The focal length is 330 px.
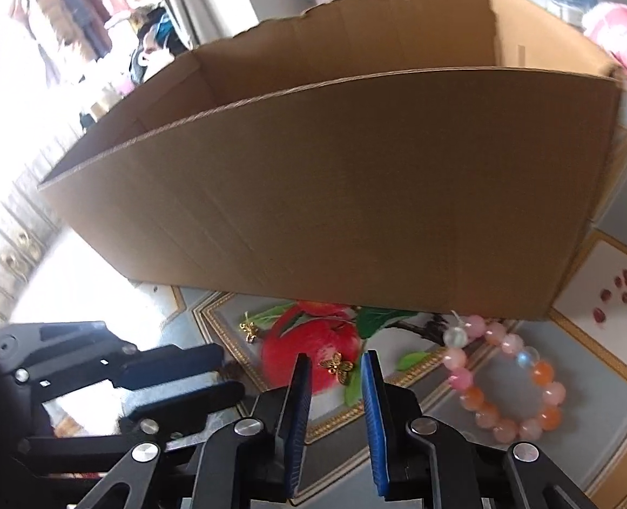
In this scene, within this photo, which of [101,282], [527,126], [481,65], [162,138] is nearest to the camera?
[527,126]

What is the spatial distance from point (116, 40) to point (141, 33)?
0.548 metres

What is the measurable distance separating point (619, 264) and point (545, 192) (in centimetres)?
10.4

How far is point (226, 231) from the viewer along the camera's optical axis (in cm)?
13.5

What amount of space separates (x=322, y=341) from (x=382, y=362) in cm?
3.1

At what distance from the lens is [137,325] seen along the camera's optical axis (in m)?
0.210

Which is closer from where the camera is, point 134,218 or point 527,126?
point 527,126

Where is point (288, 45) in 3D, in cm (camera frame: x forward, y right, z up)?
(26.0, -2.6, 19.2)

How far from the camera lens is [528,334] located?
0.118 meters

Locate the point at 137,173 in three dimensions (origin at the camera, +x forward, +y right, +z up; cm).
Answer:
(11.5, -6.9, 3.3)

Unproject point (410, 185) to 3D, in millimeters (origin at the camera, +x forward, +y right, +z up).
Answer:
(86, 26, 19)

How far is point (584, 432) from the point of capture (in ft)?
0.268

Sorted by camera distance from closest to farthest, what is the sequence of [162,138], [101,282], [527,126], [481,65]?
[527,126] → [162,138] → [481,65] → [101,282]

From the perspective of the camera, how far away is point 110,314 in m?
0.231

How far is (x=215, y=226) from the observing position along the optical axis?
0.438ft

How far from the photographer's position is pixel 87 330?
0.140 meters

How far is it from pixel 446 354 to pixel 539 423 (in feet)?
0.161

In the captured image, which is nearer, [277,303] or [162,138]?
[162,138]

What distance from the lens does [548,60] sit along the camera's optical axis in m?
0.081

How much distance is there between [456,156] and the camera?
73mm

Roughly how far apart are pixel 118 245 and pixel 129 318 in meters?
0.061

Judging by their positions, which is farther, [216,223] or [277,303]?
[277,303]

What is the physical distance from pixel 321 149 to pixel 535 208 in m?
0.061
